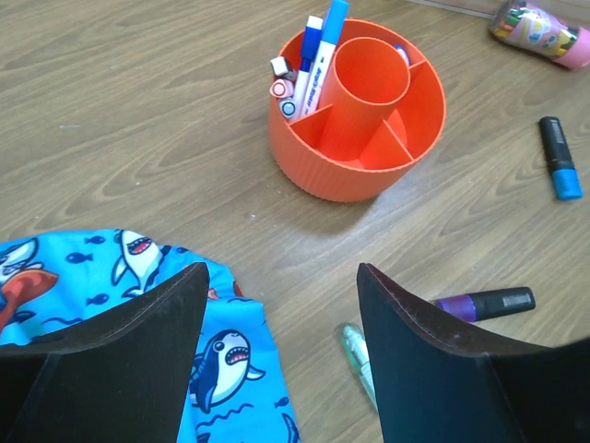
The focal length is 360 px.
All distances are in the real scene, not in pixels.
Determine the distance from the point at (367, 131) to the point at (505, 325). about 24.2 cm
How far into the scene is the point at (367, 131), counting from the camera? about 30.5 cm
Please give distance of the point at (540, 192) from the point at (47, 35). about 56.7 cm
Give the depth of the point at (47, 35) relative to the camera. about 37.3 cm
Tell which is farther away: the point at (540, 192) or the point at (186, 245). the point at (540, 192)
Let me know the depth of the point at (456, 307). about 34.1 cm
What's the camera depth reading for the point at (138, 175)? about 34.6 cm
